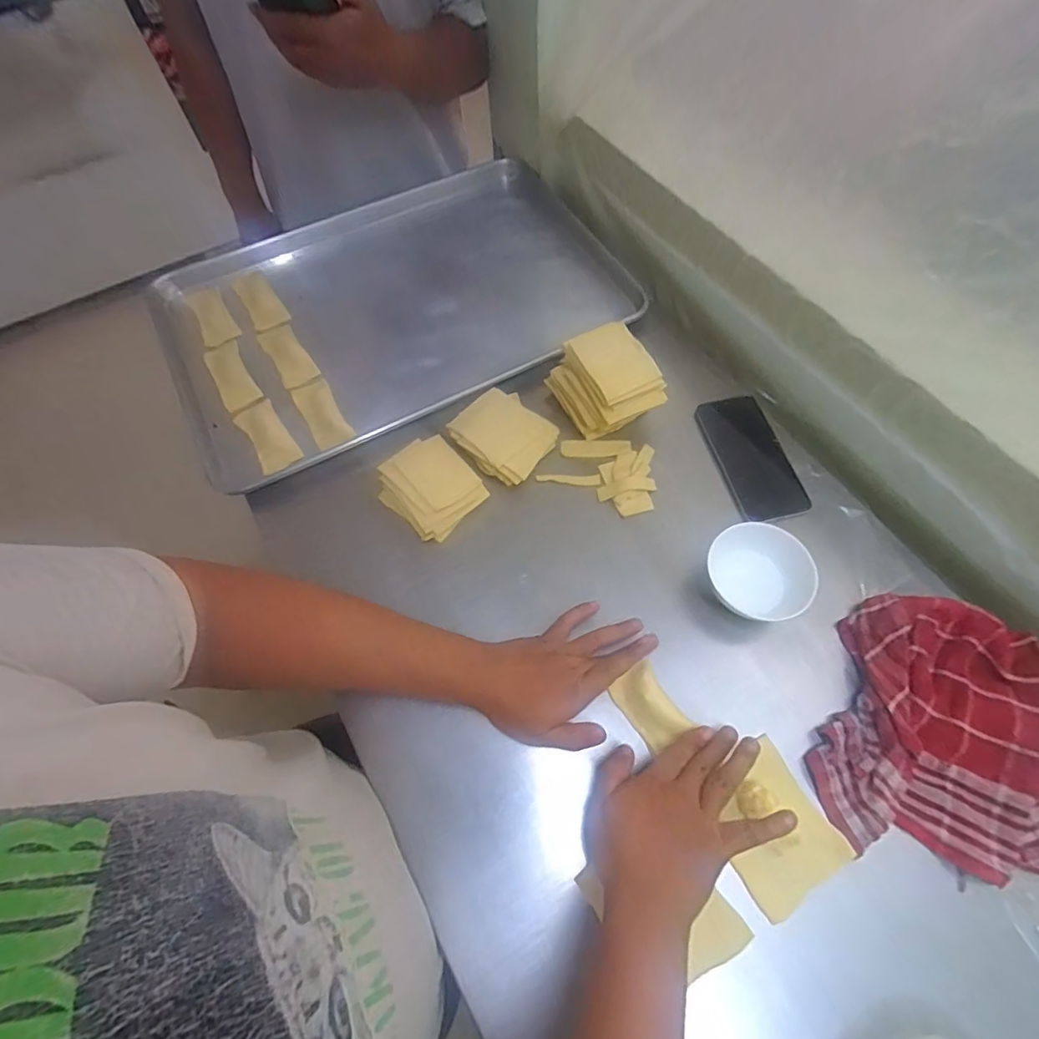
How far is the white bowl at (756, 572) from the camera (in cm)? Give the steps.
Opposite edges: (707, 572), (818, 572)
Real span ≈ 11.2 cm
Span in the image = 818 − 707 = 111 px
Focal length ≈ 520 px
Distance from the camera = focal length × real span / span in the image = 520 × 11.2 / 111 = 52.5 cm
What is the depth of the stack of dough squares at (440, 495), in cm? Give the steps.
Opposite edges: (391, 456), (457, 526)
Real span ≈ 10.9 cm
Span in the image = √((457 − 391)² + (526 − 456)²) = 96 px
Distance from the camera = focal length × real span / span in the image = 520 × 10.9 / 96 = 59.0 cm
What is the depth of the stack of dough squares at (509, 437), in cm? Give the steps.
Opposite edges: (468, 405), (537, 466)
Real span ≈ 10.9 cm
Span in the image = √((537 − 468)² + (466 − 405)²) = 92 px
Distance from the camera = focal length × real span / span in the image = 520 × 10.9 / 92 = 61.6 cm
